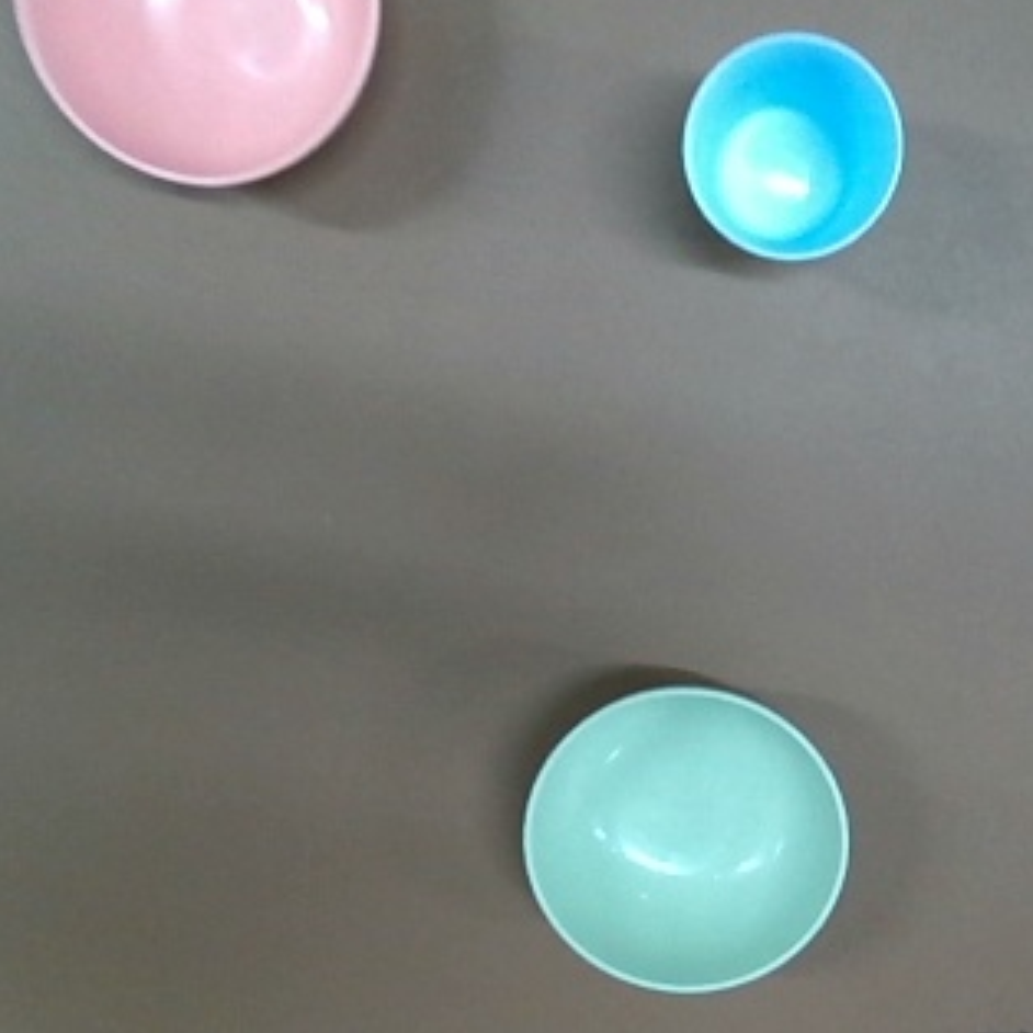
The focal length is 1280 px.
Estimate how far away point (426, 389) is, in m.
0.544
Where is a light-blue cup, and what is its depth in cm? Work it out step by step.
Location: (791, 123)
Endpoints: (794, 34), (794, 258)
Size in pixels = 258 - 34 = 224 px
True size ~ 8.2 cm
Distance from the camera = focal length * true size / size in pixels = 1280 * 8.2 / 224 = 46.9 cm
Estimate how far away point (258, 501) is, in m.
0.555
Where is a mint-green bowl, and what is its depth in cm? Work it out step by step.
Location: (689, 833)
Endpoints: (524, 840), (847, 840)
Size in pixels = 847 - 524 = 323 px
True size ~ 13.9 cm
Distance from the camera = focal length * true size / size in pixels = 1280 * 13.9 / 323 = 55.1 cm
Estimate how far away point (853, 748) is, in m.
0.573
